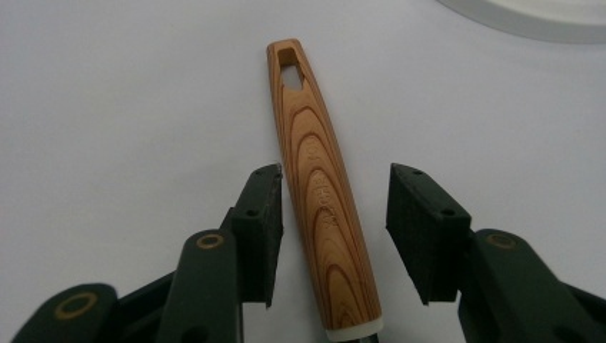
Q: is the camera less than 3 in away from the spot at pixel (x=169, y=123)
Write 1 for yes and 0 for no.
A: 0
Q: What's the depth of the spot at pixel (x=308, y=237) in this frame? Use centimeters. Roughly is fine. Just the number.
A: 11
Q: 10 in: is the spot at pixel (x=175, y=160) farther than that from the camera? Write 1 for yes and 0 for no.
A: 0
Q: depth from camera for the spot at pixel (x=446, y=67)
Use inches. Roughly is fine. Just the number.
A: 6
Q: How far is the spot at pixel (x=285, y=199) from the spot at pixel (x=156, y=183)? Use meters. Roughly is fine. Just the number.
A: 0.06
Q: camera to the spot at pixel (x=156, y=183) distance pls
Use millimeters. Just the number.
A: 134
